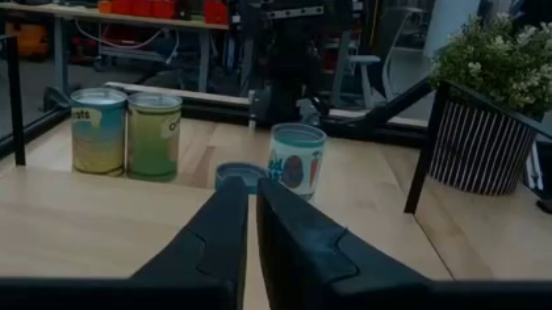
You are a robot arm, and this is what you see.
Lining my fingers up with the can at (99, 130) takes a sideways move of 15.5 centimetres to the left.
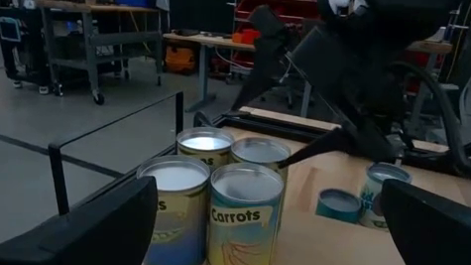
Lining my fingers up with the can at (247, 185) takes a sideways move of 1.1 centimetres to the left.
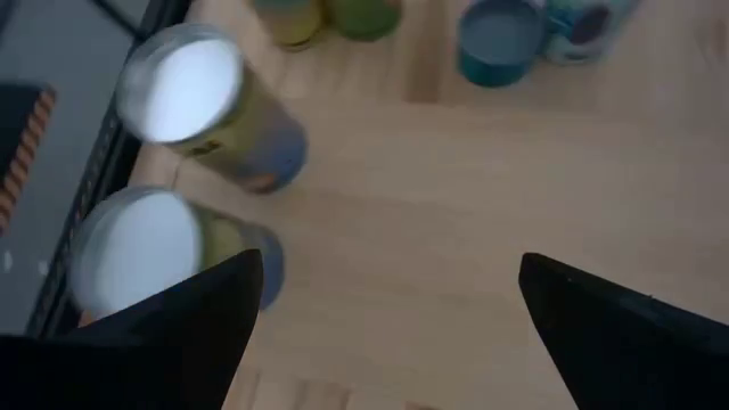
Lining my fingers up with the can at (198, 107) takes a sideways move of 9.3 centimetres to the left.
